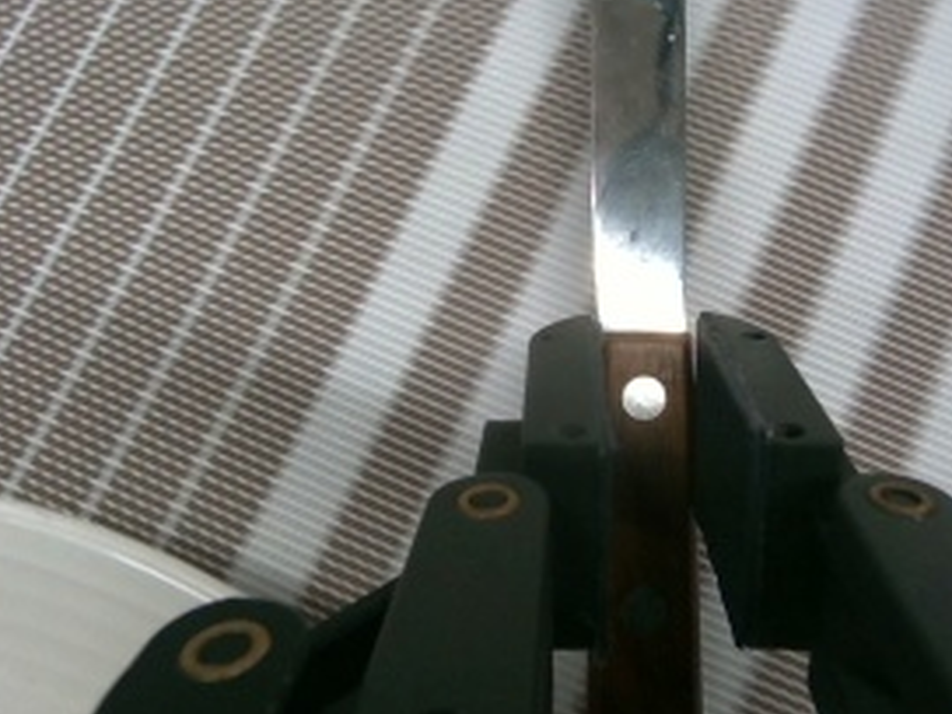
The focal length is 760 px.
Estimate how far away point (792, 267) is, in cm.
12.4
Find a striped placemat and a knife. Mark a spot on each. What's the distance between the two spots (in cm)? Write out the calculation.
Striped placemat: at (215, 169), depth ≈ 12.6 cm
Knife: at (642, 666), depth ≈ 8.9 cm
Offset in the image plane ≈ 9.5 cm
Depth offset = 12.6 - 8.9 = 3.7 cm
Straight-line distance = √(offset in the image plane² + depth offset²) = √(9.5² + 3.7²) = 10.2 cm
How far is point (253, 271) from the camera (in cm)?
12.4
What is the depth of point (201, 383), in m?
0.12
